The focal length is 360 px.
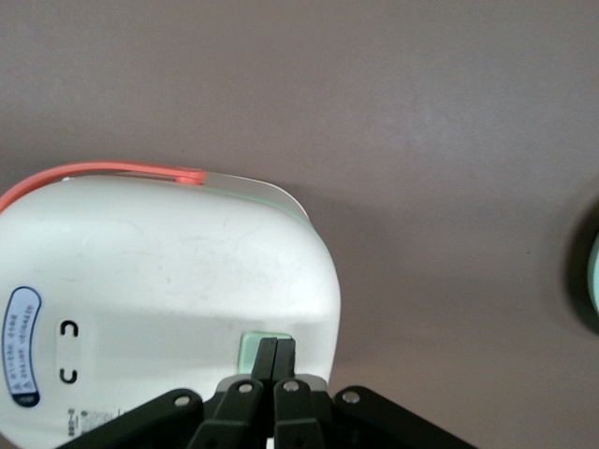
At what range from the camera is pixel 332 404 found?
4.16 inches

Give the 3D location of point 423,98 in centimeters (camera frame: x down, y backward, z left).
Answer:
(-11.7, -33.1, -11.0)

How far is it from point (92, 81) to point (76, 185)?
0.200 meters

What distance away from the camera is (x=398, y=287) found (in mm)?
369

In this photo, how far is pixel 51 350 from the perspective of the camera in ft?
0.528

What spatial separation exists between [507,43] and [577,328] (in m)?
0.309

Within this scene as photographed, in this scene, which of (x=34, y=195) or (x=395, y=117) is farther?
(x=395, y=117)

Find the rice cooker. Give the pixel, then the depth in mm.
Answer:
(168, 282), 160 mm

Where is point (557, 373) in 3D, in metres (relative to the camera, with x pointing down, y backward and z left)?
(0.168, -0.402, -0.286)

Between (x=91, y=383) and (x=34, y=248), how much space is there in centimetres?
6.7

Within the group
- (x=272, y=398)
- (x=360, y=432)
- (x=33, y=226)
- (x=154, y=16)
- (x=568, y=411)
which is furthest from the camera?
(x=568, y=411)

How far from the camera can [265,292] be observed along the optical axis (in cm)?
16.6

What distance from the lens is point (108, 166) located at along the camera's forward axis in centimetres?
21.8

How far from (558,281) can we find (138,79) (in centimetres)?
45.9

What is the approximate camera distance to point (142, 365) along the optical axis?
0.548 feet

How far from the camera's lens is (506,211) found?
1.178 ft

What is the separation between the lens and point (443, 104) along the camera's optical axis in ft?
1.093

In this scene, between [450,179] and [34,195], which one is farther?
[450,179]
